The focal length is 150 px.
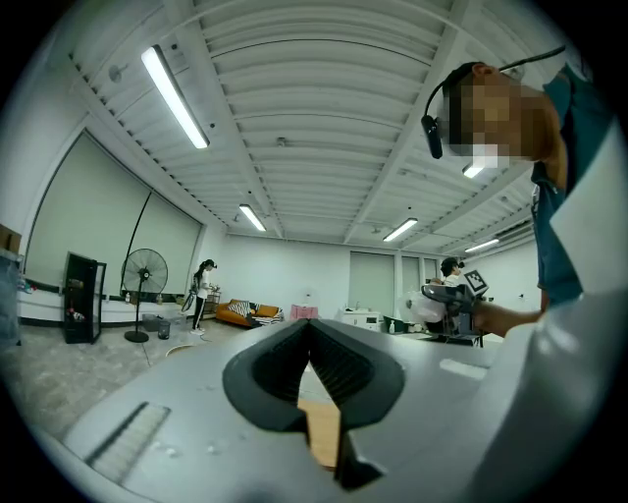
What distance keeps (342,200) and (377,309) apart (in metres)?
3.607

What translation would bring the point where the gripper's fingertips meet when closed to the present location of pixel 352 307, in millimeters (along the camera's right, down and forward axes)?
(1232, 1687, 4222)

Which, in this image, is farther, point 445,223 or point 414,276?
point 414,276

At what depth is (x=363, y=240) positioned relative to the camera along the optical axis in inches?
182.09

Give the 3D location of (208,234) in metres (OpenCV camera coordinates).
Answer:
(-3.052, -0.489, 3.797)

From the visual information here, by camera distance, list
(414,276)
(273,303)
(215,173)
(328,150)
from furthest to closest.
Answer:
(414,276)
(273,303)
(215,173)
(328,150)

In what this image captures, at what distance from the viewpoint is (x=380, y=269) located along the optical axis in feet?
15.378

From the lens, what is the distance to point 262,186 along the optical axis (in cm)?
248.9

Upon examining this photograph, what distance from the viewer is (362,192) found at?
243.2 cm

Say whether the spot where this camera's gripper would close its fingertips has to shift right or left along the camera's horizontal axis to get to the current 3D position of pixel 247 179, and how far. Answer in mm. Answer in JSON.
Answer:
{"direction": "left", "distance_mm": 1010}

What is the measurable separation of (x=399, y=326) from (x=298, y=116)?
15.691ft

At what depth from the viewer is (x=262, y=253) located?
4.648 meters

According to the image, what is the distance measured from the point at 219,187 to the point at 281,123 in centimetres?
195.0

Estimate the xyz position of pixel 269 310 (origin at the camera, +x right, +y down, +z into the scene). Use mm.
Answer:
(-1240, 1717, 3964)

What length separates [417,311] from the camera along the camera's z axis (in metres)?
0.272

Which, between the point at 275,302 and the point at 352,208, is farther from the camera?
the point at 275,302

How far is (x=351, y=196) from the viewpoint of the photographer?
8.564ft

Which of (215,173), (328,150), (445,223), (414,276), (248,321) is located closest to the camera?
(328,150)

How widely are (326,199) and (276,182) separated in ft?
3.278

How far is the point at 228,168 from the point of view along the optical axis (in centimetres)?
207.5

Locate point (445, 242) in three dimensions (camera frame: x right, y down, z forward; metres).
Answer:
(4.520, -0.299, 4.011)

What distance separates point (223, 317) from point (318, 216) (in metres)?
3.664

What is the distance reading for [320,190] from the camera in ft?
8.265

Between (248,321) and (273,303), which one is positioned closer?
(248,321)

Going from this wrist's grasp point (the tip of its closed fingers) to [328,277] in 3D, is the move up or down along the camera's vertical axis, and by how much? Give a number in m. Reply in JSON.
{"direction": "down", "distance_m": 0.767}

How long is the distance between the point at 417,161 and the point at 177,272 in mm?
5338

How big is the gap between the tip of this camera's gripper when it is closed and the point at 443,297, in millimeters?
291
